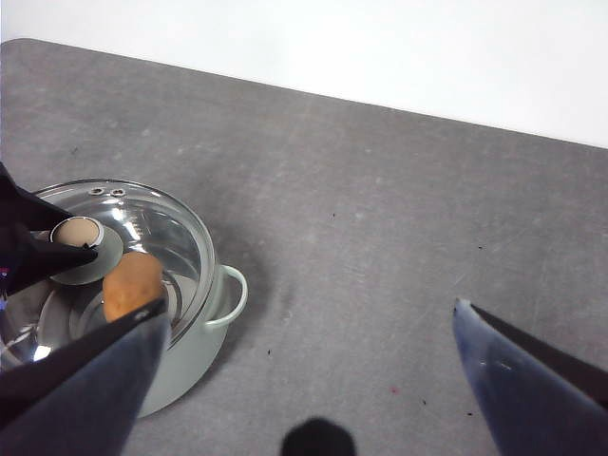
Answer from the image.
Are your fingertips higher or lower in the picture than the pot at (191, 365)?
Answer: Higher
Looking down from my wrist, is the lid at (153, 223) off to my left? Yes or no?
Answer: Yes
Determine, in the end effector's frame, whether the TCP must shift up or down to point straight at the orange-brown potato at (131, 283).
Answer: Down
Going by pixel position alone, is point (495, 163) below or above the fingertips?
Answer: Above
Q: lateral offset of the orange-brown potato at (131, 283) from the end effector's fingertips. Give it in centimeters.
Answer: Left 19.4 cm
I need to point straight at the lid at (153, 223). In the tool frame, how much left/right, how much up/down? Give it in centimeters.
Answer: Left 19.0 cm, then down 11.2 cm
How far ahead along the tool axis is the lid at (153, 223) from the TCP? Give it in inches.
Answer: 14.5 in
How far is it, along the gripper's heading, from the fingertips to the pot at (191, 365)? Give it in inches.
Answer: 10.0 in
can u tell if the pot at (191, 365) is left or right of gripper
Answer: Left
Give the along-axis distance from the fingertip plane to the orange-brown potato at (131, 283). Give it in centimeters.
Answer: 29.6 cm
